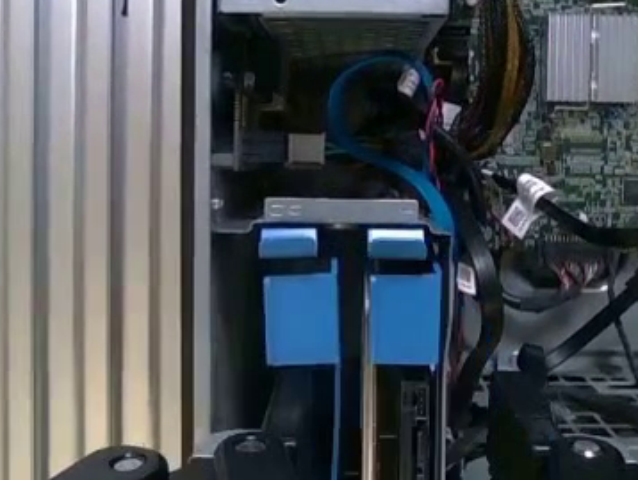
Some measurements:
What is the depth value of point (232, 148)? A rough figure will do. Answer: 8 inches
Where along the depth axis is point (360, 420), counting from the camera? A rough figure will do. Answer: 9 inches
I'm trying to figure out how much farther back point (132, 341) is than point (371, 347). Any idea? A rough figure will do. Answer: 7 inches
